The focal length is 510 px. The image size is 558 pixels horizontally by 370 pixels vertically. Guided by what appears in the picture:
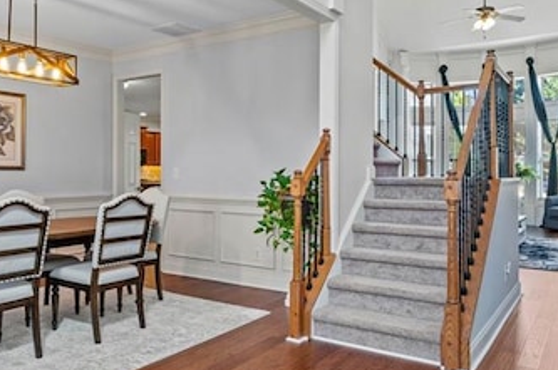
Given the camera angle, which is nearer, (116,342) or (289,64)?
(116,342)

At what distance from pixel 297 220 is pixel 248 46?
2.51 metres

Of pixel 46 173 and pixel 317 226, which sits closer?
pixel 317 226

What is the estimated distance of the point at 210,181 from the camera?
5.56 metres

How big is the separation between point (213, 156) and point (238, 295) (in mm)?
1598

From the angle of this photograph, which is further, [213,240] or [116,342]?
[213,240]

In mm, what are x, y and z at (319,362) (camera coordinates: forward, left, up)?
(3062, -233, -1071)

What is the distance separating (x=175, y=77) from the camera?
5815 mm

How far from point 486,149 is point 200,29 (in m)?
3.18

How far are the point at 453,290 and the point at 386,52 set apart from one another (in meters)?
8.24

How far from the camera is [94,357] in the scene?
302 centimetres

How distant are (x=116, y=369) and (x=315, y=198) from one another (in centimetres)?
183

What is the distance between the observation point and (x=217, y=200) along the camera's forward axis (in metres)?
5.44

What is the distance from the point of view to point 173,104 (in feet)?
19.0

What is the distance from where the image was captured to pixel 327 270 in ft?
12.3

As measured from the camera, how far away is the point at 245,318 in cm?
396

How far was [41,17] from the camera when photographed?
4853 mm

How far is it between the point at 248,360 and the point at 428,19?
8.07 m

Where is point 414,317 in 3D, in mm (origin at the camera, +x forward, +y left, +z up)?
(3382, -879, -870)

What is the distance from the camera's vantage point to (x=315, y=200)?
382cm

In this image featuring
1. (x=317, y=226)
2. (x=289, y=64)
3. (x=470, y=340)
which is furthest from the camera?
(x=289, y=64)

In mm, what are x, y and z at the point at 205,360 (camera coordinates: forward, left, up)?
(3049, 457, -1075)

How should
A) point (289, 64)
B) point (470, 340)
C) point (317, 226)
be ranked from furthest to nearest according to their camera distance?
point (289, 64)
point (317, 226)
point (470, 340)
